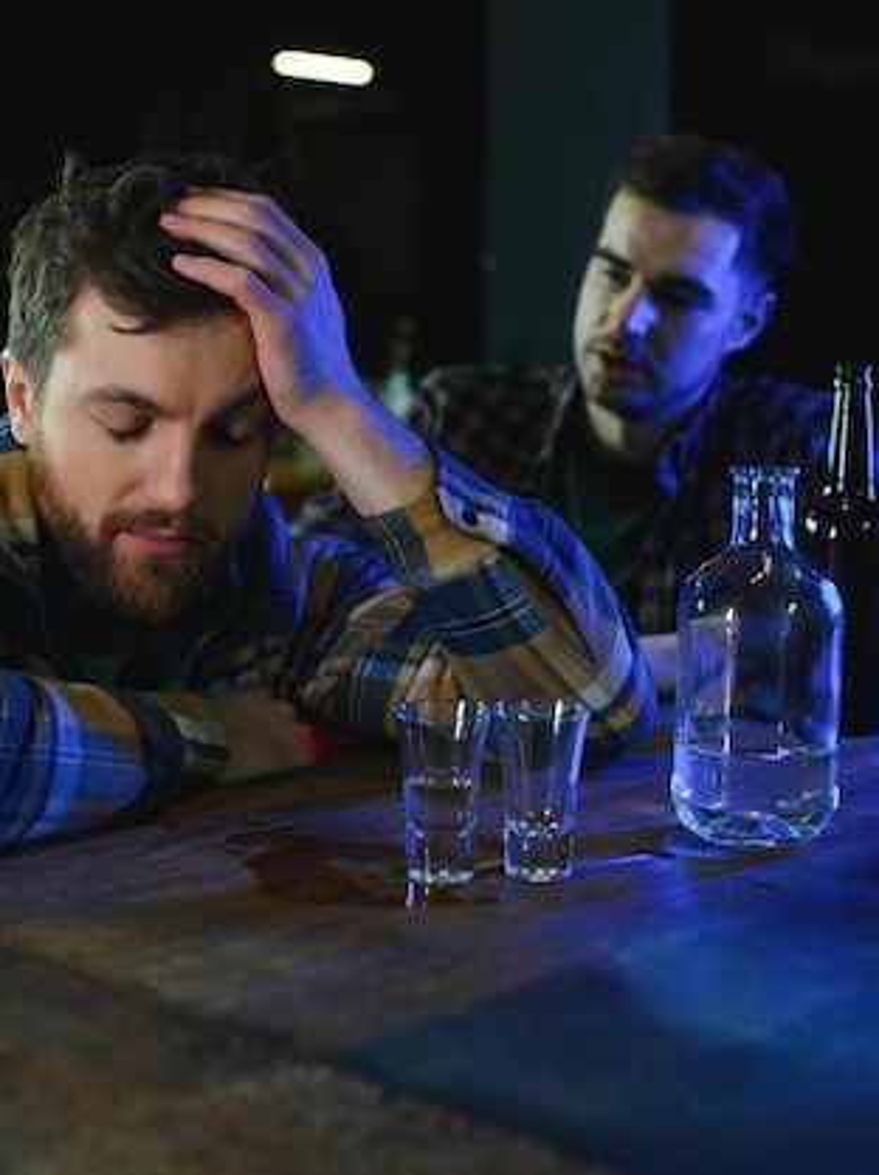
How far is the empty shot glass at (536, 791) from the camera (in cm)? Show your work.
Opposite edges: (542, 700), (542, 883)
Actual size ≈ 12.8 cm
Size in the image = 883 − 700 = 183 px
Focal length ≈ 1760 px
Distance = focal length × actual size ÷ size in the image = 1760 × 12.8 ÷ 183 = 123.1 cm
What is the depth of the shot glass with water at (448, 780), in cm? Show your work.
Opposite edges: (442, 699), (442, 885)
Actual size ≈ 12.9 cm
Size in the image = 885 − 699 = 186 px
Distance = focal length × actual size ÷ size in the image = 1760 × 12.9 ÷ 186 = 122.1 cm
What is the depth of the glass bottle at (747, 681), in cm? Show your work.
Opposite edges: (764, 466), (752, 850)
Actual size ≈ 31.5 cm
Size in the image = √((764 − 752)² + (850 − 466)²) = 384 px
Distance = focal length × actual size ÷ size in the image = 1760 × 31.5 ÷ 384 = 144.4 cm
